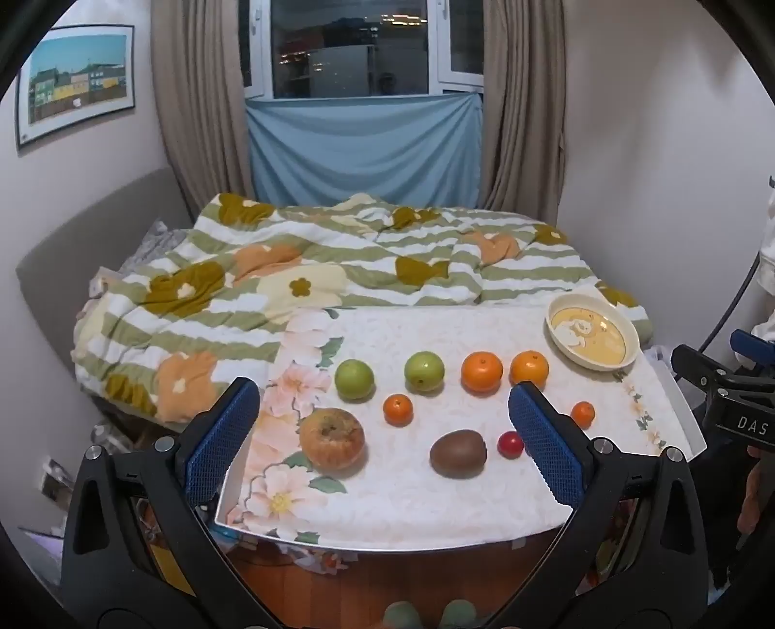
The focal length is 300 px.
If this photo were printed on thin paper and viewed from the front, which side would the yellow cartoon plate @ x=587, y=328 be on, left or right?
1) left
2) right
2

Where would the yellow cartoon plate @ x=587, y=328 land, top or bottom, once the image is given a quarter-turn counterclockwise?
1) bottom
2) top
2

